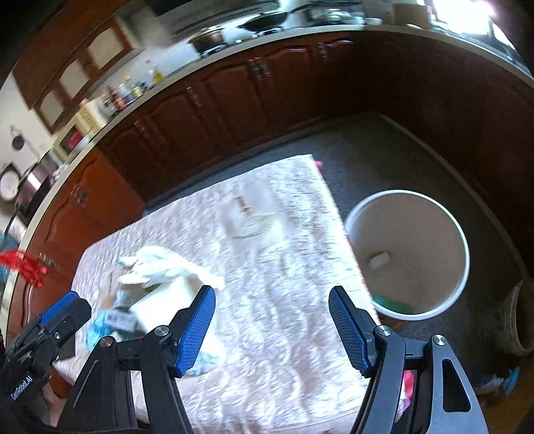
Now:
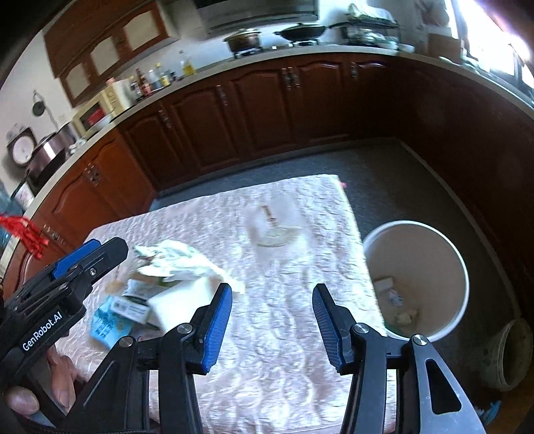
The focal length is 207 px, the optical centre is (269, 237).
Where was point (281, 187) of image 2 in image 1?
[254, 176]
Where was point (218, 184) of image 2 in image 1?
[202, 185]
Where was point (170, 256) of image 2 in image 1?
[147, 262]
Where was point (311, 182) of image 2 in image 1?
[283, 165]
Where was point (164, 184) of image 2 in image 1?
[152, 194]
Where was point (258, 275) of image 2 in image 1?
[236, 268]
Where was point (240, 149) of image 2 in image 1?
[220, 147]
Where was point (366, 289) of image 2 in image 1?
[349, 267]
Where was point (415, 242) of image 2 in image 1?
[404, 211]
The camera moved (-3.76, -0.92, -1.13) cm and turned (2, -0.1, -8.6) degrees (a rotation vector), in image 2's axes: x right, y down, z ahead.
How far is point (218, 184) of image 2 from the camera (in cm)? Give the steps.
In image 1: (202, 185)
Lens distortion: small
With the camera's turn undone = (202, 185) rotated by (-2, 0.1, 8.6) degrees = (211, 183)
Shift in x = 211 − 218 = -7 px, too small to triangulate
Depth ≈ 143.9 cm
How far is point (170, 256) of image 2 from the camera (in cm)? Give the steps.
In image 1: (147, 262)
Lens distortion: too large to triangulate
Depth ≈ 27.7 cm
